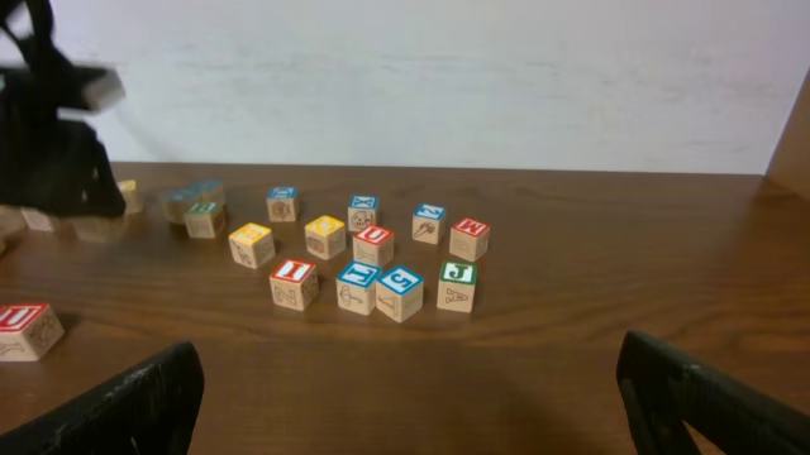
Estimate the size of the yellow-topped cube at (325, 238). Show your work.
True size ≈ 4.2 cm
Edges: (325, 216), (325, 258)
Size in the image = 258 - 216 = 42 px
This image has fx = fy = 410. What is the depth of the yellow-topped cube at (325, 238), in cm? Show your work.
Depth = focal length · true size / size in the image = 410 · 4.2 / 42 = 41.0 cm
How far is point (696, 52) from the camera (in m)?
0.544
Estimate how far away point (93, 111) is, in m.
0.327
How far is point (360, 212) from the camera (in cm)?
43.8
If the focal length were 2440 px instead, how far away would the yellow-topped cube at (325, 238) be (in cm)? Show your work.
Depth = focal length · true size / size in the image = 2440 · 4.2 / 42 = 244.0 cm
